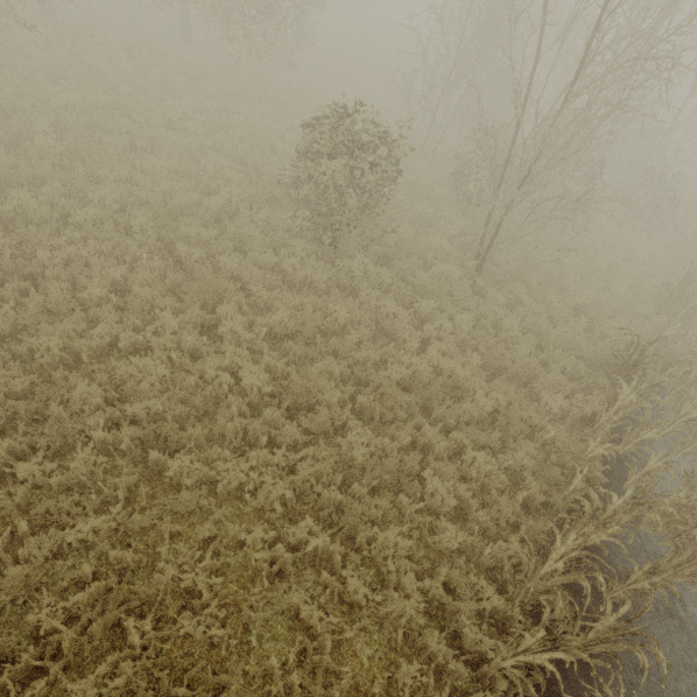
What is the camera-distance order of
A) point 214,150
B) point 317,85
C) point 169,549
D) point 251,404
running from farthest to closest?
point 317,85 → point 214,150 → point 251,404 → point 169,549

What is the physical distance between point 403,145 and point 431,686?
1025 cm

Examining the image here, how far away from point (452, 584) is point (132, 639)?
3.77 meters

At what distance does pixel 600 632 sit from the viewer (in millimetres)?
4826

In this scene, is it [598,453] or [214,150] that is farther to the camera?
[214,150]

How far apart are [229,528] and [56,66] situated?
48.9 feet

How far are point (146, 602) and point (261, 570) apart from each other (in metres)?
1.24

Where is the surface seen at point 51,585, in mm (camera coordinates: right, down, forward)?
(-3175, 2553, 4940)

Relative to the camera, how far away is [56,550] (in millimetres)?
5135

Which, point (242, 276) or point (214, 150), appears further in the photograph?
point (214, 150)

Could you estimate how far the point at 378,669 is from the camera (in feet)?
16.5

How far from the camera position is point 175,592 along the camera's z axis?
5.14 m

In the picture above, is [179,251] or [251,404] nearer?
[251,404]

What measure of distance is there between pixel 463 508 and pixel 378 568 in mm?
1764

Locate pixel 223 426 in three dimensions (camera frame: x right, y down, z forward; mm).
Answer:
(-1840, 1156, 6643)

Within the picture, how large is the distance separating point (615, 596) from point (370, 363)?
5.22m

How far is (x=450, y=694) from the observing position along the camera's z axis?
499cm

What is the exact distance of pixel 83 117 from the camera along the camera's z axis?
11919mm

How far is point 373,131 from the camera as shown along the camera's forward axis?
962cm

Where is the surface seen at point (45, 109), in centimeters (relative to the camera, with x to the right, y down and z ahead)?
(-759, -603, 1166)

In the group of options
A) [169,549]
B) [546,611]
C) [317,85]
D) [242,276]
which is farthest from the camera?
[317,85]

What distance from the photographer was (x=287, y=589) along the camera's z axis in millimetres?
5240

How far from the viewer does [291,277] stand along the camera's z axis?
9.37m
